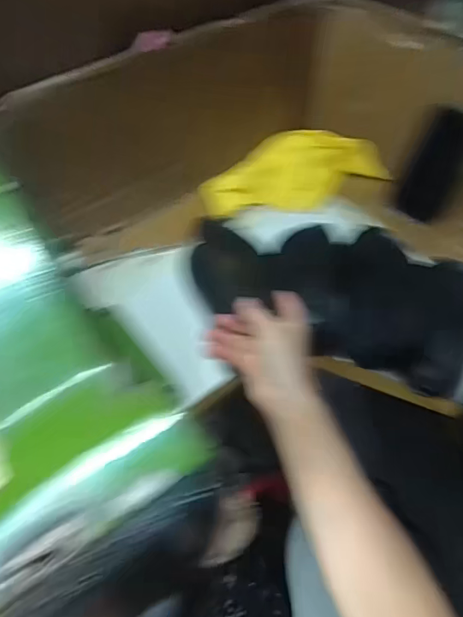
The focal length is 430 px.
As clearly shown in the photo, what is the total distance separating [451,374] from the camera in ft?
1.720

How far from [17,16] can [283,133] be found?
48.8cm

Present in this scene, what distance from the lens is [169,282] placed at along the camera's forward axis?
626 millimetres

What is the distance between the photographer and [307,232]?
2.152 feet

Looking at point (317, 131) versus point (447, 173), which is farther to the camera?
point (317, 131)

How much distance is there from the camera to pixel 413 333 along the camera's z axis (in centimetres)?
48.8

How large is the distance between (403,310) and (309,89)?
475mm

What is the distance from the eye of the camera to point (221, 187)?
771 mm

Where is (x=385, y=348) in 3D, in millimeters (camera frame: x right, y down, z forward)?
(178, 47, 501)

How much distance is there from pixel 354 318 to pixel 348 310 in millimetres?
12

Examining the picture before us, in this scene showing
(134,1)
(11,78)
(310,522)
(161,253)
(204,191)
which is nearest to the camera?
(310,522)

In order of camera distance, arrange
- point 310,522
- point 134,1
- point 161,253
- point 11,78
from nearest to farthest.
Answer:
point 310,522, point 11,78, point 134,1, point 161,253

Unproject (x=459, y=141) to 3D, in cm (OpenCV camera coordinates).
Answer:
(34.4, -25.2, 65.2)

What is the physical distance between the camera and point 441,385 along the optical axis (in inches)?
20.31

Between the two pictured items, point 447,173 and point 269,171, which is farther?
point 269,171

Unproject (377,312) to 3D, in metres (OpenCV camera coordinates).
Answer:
(0.171, 0.005, 0.508)

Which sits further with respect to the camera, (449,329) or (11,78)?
(449,329)

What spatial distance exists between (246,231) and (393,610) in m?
0.500

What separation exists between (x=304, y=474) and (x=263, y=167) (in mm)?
576

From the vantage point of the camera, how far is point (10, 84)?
1.482 ft

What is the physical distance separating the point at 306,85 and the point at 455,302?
0.468 metres

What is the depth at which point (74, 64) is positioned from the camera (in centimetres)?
50.6

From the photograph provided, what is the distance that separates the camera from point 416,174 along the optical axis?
0.718m
